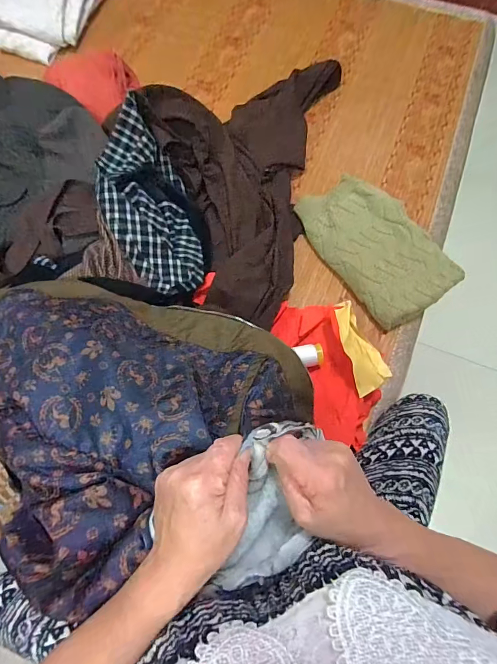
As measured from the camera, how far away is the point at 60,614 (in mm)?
308

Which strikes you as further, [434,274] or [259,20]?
[259,20]

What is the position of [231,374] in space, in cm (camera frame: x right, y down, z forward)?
(-2.0, 5.1, 41.4)

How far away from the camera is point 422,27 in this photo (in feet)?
3.614

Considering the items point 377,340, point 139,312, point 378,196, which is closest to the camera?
point 139,312

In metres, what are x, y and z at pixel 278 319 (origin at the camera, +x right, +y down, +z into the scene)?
(0.059, -0.023, 0.716)

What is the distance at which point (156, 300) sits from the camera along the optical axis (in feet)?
2.068

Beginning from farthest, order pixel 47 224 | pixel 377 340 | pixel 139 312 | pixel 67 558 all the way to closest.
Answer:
pixel 377 340 > pixel 47 224 > pixel 139 312 > pixel 67 558

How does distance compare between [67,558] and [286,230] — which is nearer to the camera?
[67,558]

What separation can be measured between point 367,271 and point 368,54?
2.389 ft

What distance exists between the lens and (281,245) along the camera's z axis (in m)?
0.743

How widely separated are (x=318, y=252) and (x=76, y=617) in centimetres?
73.0

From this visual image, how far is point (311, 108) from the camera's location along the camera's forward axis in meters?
0.979

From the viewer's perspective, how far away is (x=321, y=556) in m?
0.278

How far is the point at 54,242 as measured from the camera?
647mm

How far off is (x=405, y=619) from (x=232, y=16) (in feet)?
4.668

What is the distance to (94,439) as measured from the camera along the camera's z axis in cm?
34.0

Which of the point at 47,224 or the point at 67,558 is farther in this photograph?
the point at 47,224

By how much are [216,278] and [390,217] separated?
41.3cm

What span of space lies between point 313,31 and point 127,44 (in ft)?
1.716

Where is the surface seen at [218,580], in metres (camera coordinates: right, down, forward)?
(-0.026, 0.217, 0.298)

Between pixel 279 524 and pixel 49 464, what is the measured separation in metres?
0.225

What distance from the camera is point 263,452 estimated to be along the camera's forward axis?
0.327m
